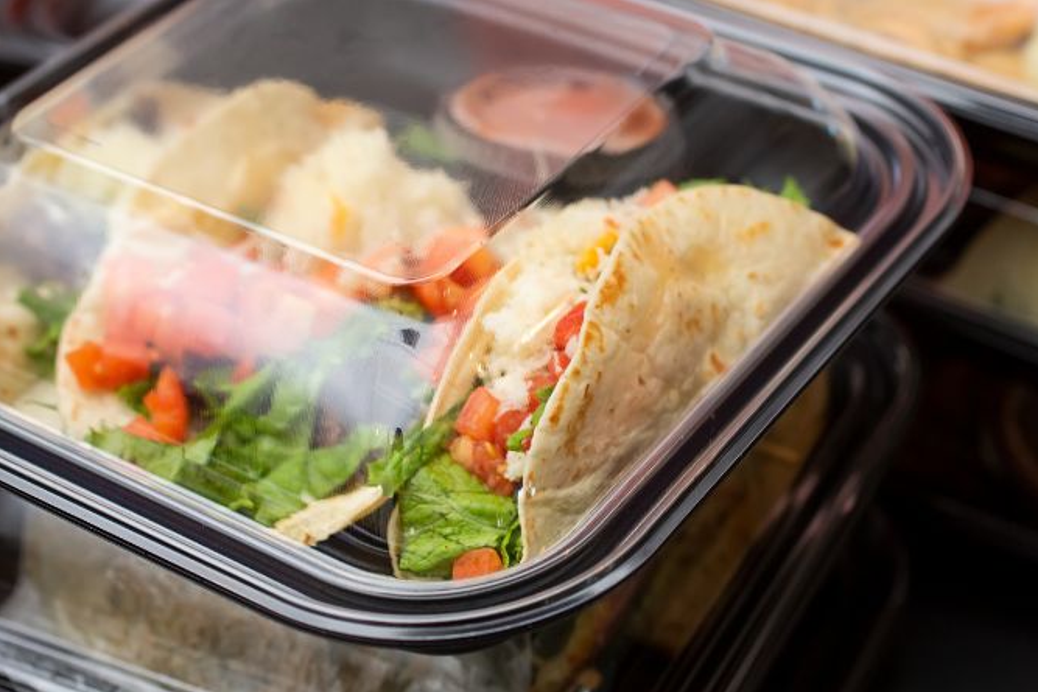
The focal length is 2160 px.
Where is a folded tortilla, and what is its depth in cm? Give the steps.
Pixel: (632, 335)
Opposite edges: (394, 540), (786, 199)
Apparent size = √((786 − 394)² + (540 − 199)²) = 520 px
True size ≈ 10.9 cm
Distance = focal length × true size ÷ apparent size = 2160 × 10.9 ÷ 520 = 45.3 cm
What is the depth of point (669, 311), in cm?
45.7
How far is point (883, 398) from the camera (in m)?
0.551
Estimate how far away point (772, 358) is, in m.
0.463
